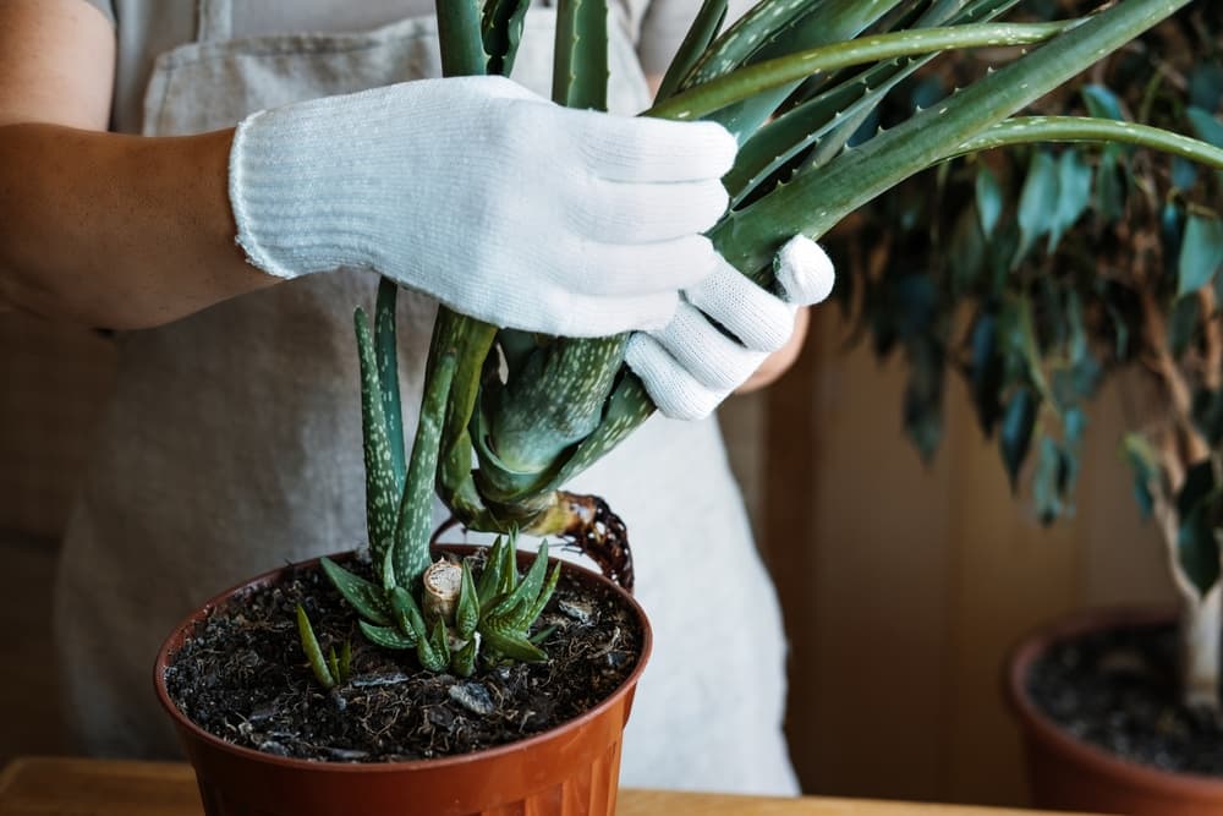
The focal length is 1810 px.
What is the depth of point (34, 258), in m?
0.832
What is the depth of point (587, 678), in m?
0.765
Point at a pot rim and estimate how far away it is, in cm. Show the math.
Pixel: (391, 765)
Edges: (157, 691), (645, 666)
Size in pixels = sqrt((645 - 157)^2 + (691 - 666)^2) = 489 px
Real size: about 19.4 cm
Depth = focal length * real size / size in pixels = 1810 * 19.4 / 489 = 71.8 cm
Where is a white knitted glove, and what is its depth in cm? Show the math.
Pixel: (487, 202)
Edges: (230, 173), (711, 224)
Size in pixels = sqrt((711 - 230)^2 + (224 - 173)^2) = 484 px
Real size: about 20.1 cm
Depth = focal length * real size / size in pixels = 1810 * 20.1 / 484 = 75.2 cm
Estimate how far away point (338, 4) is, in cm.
100.6
